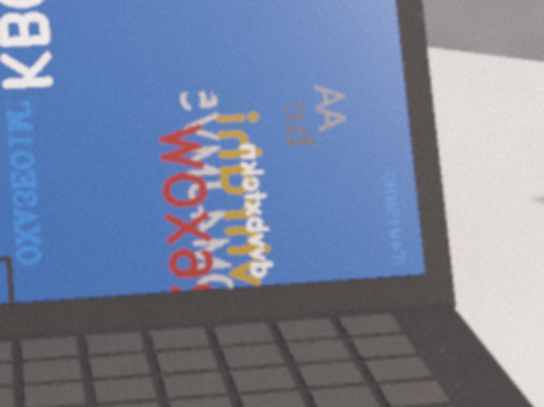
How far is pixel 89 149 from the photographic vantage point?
1.801 feet

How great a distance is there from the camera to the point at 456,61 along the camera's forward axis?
3.246 feet

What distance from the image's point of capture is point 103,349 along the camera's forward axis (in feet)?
1.70

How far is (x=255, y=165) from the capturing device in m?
0.55
